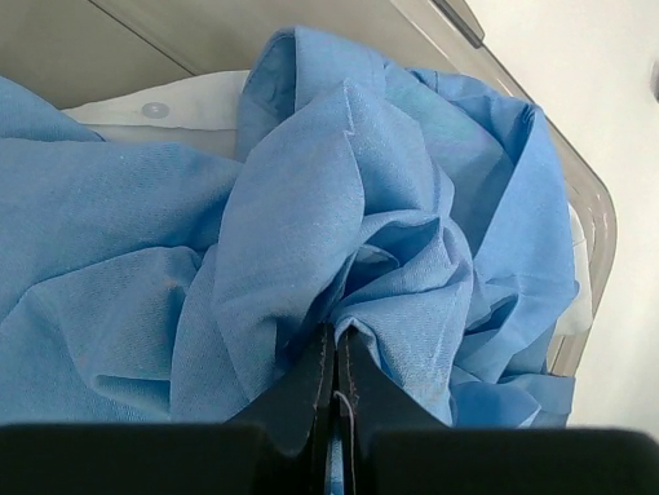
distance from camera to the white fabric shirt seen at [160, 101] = 24.0 cm
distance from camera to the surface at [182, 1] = 26.0 cm
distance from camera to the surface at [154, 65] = 25.7 cm
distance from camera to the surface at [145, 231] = 19.3 cm
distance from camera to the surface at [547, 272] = 24.0 cm
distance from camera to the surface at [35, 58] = 23.1 cm
